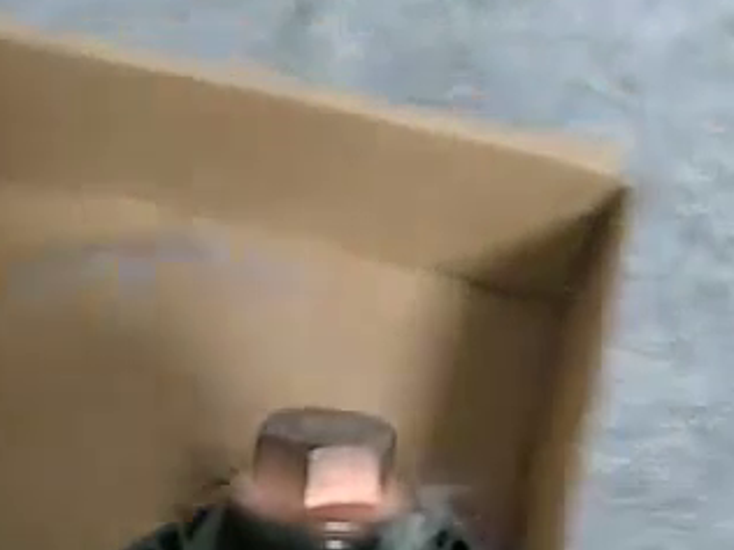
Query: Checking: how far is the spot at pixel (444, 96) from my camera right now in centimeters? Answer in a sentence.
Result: It's 25.7 cm away.
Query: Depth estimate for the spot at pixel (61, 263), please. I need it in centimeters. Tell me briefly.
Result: Around 23.6 cm.
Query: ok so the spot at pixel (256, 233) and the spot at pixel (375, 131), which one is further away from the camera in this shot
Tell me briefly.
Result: The spot at pixel (256, 233).
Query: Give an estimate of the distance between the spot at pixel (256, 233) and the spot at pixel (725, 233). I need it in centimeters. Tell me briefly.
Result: About 10.4 cm, straight-line.
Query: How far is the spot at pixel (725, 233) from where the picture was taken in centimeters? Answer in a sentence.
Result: That's 23.3 cm.
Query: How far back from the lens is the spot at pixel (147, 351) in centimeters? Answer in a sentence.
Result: That's 22.4 cm.
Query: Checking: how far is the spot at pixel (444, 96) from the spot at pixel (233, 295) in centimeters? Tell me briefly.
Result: About 7.3 cm apart.
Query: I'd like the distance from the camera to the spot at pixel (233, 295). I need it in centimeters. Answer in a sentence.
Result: The spot at pixel (233, 295) sits about 23.0 cm away.
